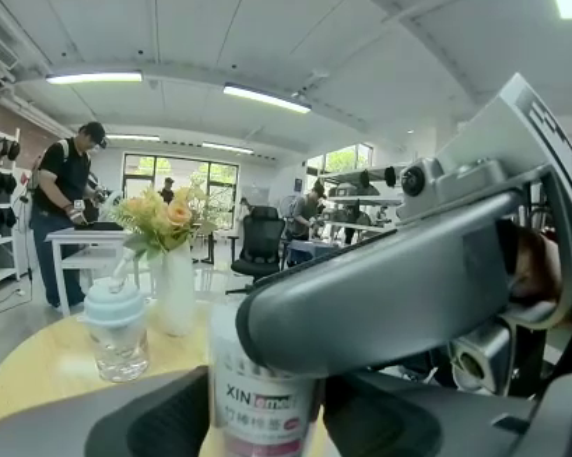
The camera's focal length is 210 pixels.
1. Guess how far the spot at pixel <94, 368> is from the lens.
0.21 meters
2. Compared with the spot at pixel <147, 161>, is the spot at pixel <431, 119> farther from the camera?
No
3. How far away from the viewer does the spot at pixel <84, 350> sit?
0.24 meters
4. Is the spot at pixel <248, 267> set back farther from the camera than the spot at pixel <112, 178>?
No
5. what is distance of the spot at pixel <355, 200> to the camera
3.15 meters
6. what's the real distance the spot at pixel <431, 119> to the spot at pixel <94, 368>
3.79 meters
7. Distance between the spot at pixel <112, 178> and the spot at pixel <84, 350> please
5.86 meters
